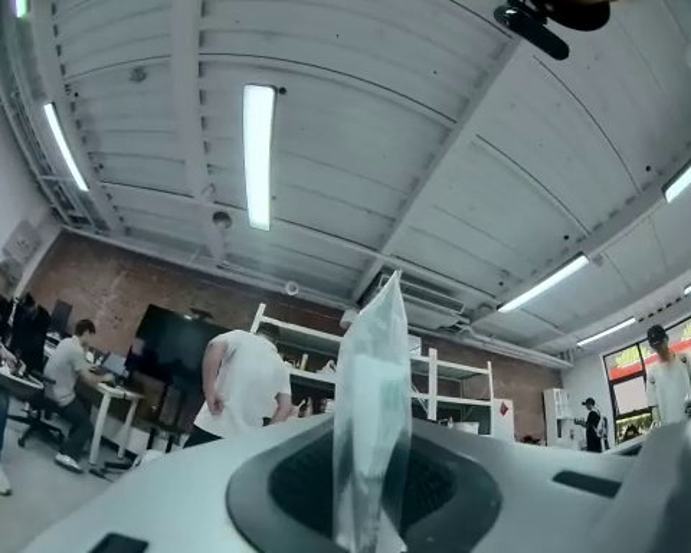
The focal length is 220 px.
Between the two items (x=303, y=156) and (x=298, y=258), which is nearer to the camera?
(x=303, y=156)

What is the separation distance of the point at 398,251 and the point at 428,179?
1.018 m

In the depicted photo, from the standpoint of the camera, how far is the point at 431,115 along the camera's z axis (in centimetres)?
135.6

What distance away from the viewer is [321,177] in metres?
1.948

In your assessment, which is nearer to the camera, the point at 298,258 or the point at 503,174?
the point at 503,174

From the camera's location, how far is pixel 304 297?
3.043m

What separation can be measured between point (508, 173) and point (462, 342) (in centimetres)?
273.8

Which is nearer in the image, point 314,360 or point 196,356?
point 196,356

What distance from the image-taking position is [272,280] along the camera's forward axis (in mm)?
2979

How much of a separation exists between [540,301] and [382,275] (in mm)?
2618

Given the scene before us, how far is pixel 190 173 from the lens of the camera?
1.813 meters

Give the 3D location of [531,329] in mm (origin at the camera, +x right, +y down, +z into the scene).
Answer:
(3614, 916, 3307)

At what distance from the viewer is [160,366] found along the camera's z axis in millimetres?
1685

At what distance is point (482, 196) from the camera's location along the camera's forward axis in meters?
1.755

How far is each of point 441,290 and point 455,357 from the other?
4.218 feet

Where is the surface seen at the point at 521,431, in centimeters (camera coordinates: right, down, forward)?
(331.4, 279.8, 270.3)

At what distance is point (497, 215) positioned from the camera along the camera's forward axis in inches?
73.01
